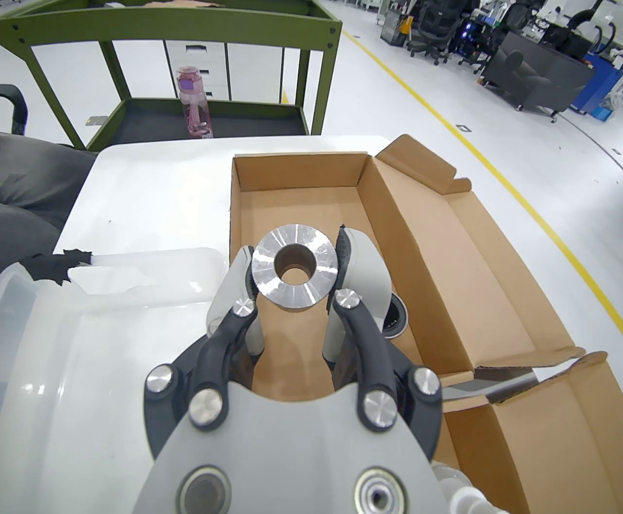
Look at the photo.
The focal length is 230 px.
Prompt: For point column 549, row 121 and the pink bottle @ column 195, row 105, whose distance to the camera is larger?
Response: Point column 549, row 121.

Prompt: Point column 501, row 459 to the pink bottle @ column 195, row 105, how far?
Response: 90.9 centimeters.

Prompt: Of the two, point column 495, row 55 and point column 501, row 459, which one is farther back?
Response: Point column 495, row 55.

